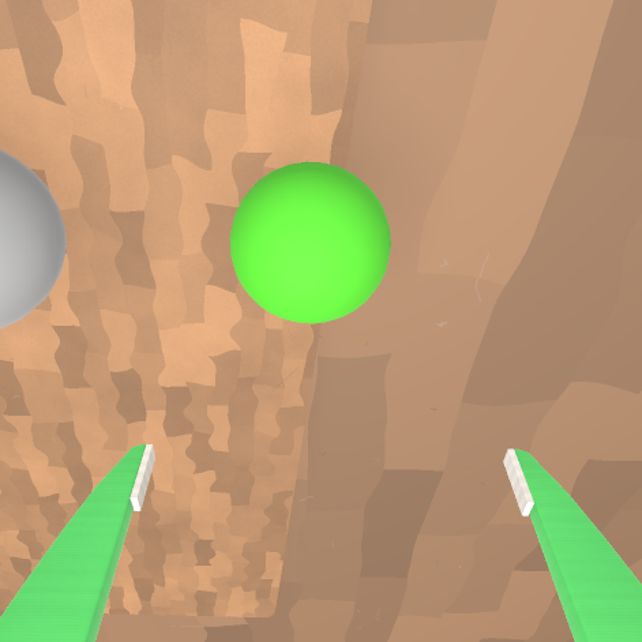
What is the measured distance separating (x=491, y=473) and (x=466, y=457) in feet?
0.085

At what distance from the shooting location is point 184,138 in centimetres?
19.0

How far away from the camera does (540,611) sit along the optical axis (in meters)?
0.484

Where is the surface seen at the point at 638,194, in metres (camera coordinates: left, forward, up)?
(-0.128, 0.215, 0.051)

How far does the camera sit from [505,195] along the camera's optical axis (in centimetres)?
21.3

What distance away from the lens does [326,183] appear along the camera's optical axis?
166 millimetres

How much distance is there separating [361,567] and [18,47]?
40.0cm

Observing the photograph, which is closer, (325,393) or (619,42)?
(619,42)

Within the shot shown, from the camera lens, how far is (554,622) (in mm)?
501

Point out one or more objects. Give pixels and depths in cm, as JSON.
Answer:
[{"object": "ball", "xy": [310, 243], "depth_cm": 16.0}]

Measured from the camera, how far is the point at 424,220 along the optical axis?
21.9 centimetres

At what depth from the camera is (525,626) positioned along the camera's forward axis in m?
0.506

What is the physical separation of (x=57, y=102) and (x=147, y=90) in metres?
0.032

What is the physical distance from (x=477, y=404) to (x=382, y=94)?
0.180 m

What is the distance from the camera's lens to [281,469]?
0.327m

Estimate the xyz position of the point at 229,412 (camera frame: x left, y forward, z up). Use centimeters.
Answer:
(5.0, 29.1, -5.0)

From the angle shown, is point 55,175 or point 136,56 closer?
point 136,56
